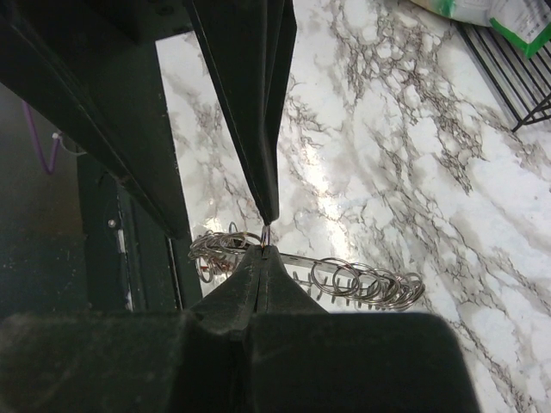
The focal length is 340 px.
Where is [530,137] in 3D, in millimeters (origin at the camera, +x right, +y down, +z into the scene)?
(346, -97, 456)

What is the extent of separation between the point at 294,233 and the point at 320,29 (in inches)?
13.85

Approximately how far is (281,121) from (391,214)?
214 millimetres

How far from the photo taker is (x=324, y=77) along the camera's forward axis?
532 mm

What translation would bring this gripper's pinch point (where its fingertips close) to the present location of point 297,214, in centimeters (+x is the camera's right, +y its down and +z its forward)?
(3.3, -1.1, 32.1)

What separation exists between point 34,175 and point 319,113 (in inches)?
18.73

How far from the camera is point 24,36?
77mm

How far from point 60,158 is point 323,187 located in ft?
1.426

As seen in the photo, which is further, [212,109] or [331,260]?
[212,109]

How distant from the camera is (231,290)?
0.094 metres

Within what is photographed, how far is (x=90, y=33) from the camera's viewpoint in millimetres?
96

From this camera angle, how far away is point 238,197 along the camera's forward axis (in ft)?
1.609

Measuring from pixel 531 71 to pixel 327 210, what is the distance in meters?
0.357

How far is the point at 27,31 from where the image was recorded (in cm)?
7.6

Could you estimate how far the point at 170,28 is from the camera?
128 millimetres

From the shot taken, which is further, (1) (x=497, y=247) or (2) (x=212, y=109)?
(2) (x=212, y=109)

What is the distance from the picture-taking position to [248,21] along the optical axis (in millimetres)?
79

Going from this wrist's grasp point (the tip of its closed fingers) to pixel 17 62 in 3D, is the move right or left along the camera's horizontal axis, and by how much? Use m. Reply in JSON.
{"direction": "left", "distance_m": 0.057}

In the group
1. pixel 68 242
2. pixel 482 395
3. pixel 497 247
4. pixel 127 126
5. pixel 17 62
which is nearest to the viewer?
pixel 482 395

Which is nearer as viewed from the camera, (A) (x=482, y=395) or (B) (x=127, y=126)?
(A) (x=482, y=395)

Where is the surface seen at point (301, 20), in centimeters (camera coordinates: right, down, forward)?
(4.1, -32.2, 57.4)

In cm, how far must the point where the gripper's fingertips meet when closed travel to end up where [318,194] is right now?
33.4

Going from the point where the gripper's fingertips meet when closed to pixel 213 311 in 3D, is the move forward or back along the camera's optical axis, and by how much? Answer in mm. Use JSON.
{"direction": "back", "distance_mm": 71}

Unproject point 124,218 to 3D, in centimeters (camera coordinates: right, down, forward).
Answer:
(-23.0, 1.6, 50.5)

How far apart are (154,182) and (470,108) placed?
1.652 ft

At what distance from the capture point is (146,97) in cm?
12.3

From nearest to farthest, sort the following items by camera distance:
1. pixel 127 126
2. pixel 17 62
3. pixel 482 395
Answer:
pixel 482 395 → pixel 17 62 → pixel 127 126
